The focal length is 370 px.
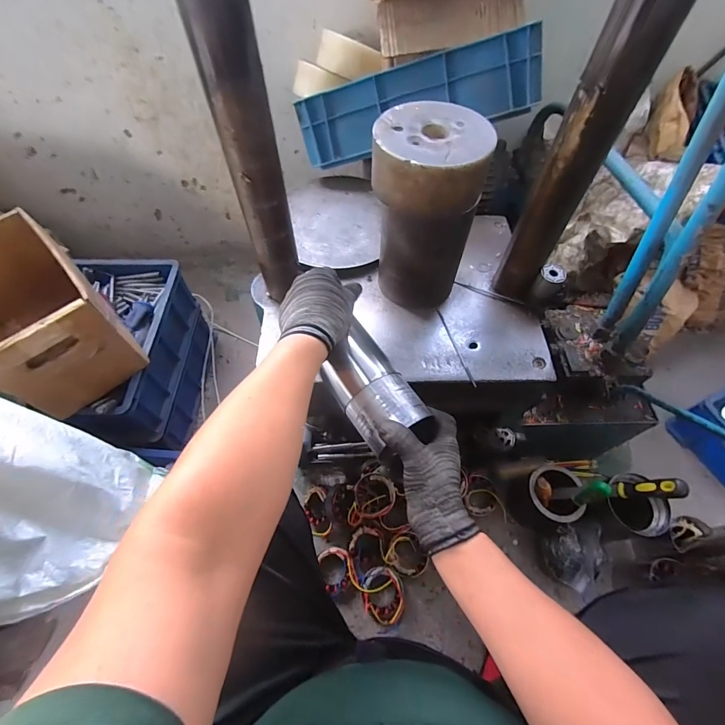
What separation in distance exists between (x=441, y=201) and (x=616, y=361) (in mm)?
468

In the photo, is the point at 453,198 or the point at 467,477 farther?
the point at 467,477

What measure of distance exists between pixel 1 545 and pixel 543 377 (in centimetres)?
79.8

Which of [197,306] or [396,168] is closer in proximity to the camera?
[396,168]

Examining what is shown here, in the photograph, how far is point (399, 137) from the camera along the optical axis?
1.459 ft

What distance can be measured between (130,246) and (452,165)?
1244mm

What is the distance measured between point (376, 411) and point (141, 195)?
3.694 feet

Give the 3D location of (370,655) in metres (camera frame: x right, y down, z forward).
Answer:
(0.009, 0.316, 0.401)

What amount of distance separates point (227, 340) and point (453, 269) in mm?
774

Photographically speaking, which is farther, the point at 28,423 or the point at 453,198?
the point at 28,423

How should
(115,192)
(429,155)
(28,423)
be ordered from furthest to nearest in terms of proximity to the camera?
(115,192)
(28,423)
(429,155)

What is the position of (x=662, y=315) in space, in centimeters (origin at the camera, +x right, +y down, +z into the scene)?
(79.1, -12.4, 98.0)

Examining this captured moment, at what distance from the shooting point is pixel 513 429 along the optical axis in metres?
0.73

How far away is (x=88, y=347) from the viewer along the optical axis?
64.0 cm

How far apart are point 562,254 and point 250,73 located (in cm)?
64.4

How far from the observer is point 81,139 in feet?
3.19

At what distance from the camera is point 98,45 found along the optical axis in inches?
31.81

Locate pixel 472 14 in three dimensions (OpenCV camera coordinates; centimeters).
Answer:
(18.7, -58.9, 63.0)

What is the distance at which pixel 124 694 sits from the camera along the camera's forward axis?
184 millimetres

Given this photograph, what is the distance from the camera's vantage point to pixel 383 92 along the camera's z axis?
0.67 metres

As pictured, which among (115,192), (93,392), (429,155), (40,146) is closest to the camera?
(429,155)

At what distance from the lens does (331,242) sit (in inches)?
27.06

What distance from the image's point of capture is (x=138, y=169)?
41.79 inches
